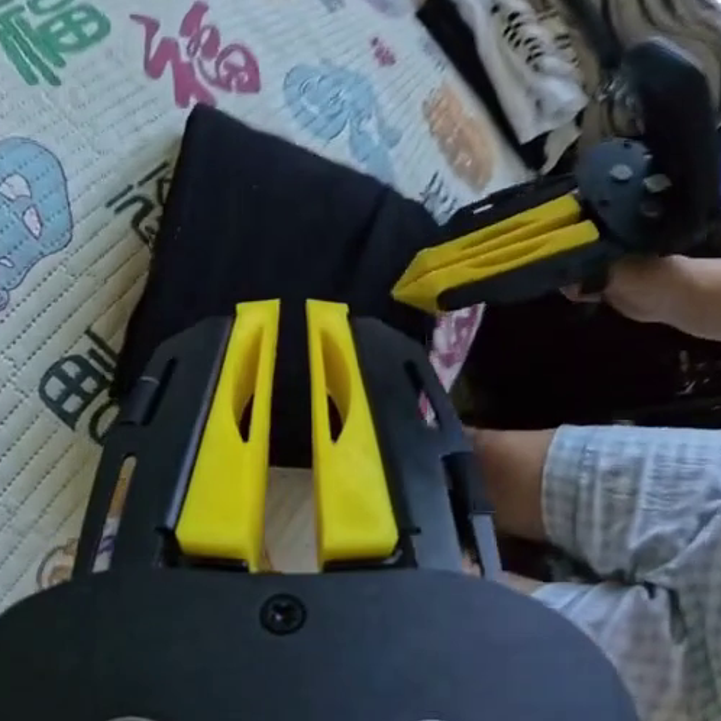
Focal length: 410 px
Query: Estimate how far from the lens the surface at (x=252, y=45) is.
Result: 23.8 cm
Query: Give me the range from the camera to the surface at (x=138, y=68).
Result: 17.9 cm
Query: Please report the distance between the lens and the surface at (x=492, y=145).
Result: 50.8 cm
Query: I need to know: is the surface at (x=158, y=70) over 40 cm from the camera? Write 1 for yes and 0 for no.
Result: 0
Query: Depth check: which is nearer the camera, the surface at (x=38, y=571) or the surface at (x=592, y=477)?
Result: The surface at (x=38, y=571)
Query: Could you estimate how far the surface at (x=186, y=26) is from the camera?
Result: 19.9 cm
